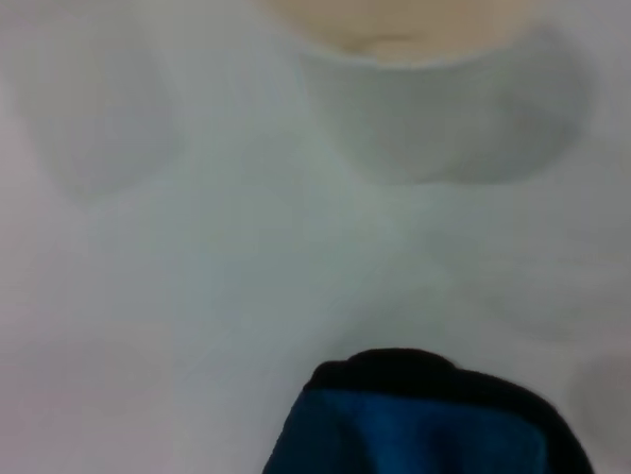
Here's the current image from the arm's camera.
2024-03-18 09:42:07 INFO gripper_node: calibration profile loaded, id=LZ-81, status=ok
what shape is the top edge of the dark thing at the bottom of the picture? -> rounded, a bit bumpy
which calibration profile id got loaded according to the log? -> the log says the calibration profile id is LZ-81.
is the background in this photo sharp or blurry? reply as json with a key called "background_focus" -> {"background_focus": "blurry"}
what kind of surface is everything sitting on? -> it looks like a plain, pale whitish surface, probably a tabletop.
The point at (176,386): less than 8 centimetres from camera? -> No.
